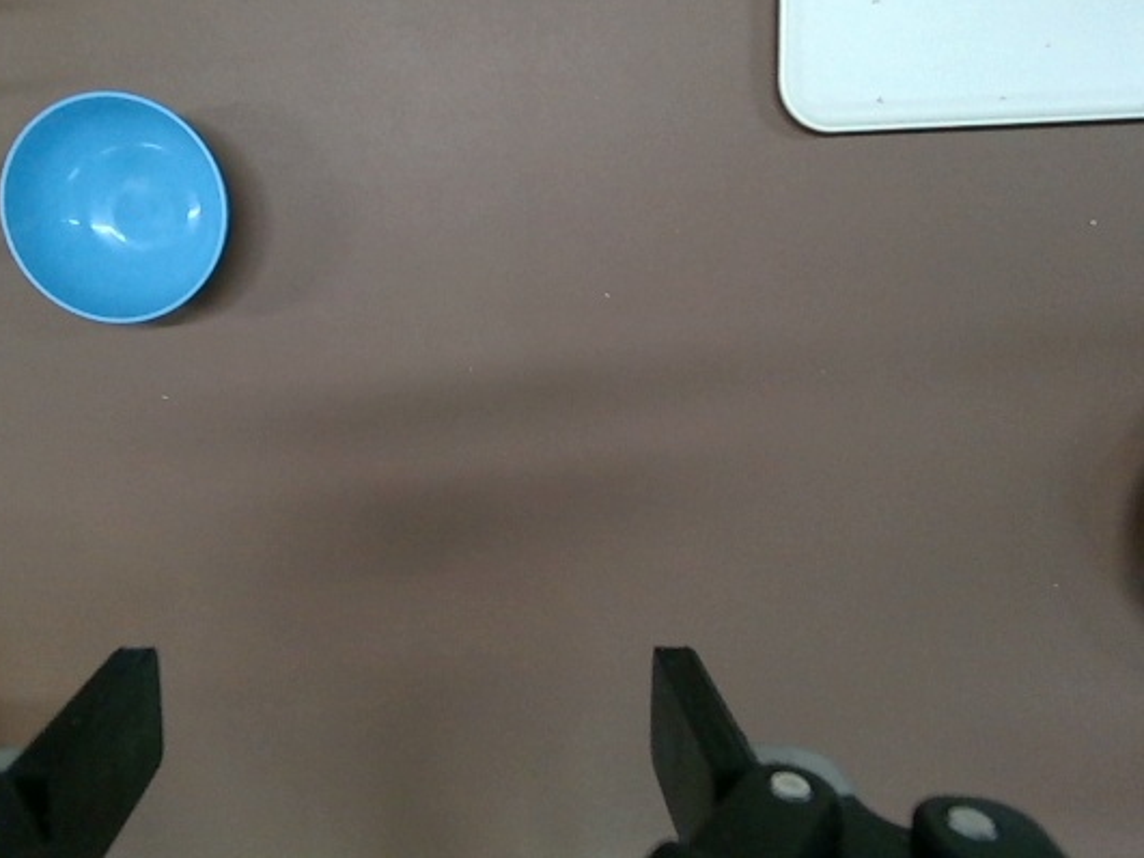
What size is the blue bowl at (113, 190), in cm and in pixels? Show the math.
Real size ≈ 13.4 cm
Edge pixels: (114, 93), (114, 322)
Size in pixels = 322 - 93 = 229 px
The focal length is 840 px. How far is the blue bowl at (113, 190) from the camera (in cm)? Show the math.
Depth = focal length · real size / size in pixels = 840 · 13.4 / 229 = 49.2 cm
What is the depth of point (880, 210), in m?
0.536
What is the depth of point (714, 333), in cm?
54.9
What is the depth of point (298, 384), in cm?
55.5
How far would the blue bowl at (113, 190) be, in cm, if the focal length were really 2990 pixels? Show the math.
Depth = focal length · real size / size in pixels = 2990 · 13.4 / 229 = 175.0 cm
